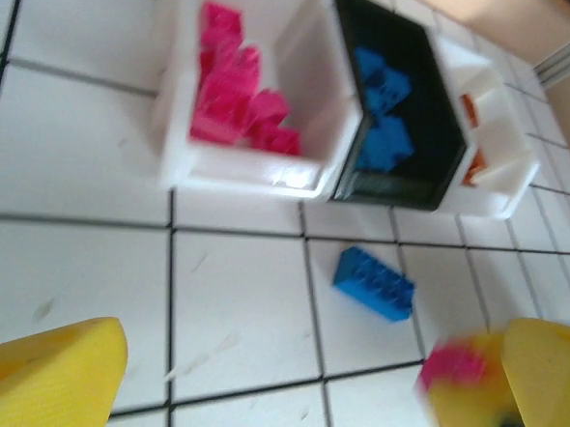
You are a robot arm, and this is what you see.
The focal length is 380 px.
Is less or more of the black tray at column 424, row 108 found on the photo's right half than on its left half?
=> more
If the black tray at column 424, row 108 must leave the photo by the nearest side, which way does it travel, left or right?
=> right
